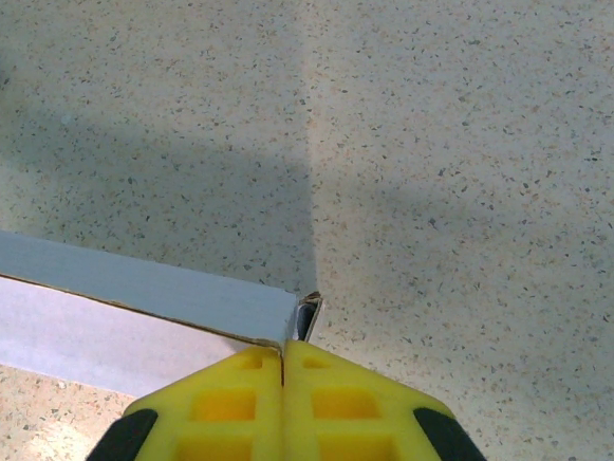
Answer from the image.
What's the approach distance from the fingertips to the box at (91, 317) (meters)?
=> Approx. 0.011 m
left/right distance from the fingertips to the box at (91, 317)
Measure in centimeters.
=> Left 4.7 cm
